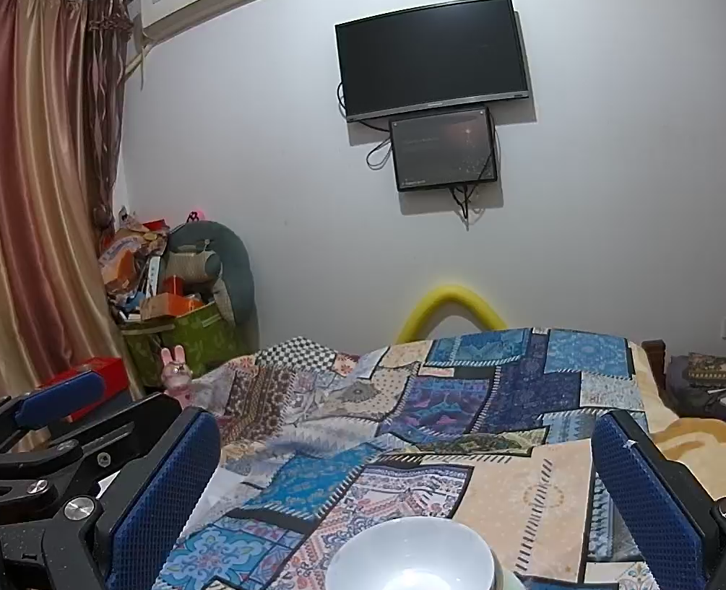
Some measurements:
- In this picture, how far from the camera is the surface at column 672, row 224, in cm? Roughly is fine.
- Roughly 146cm from the viewpoint.
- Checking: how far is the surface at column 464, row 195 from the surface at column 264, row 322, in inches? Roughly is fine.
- 43in or so.
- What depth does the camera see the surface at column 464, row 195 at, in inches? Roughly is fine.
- Estimated at 67in.
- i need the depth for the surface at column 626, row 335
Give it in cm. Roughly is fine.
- It's about 163cm away.
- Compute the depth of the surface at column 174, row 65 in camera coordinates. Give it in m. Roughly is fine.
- That's 1.99m.
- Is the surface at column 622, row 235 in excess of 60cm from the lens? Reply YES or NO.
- YES
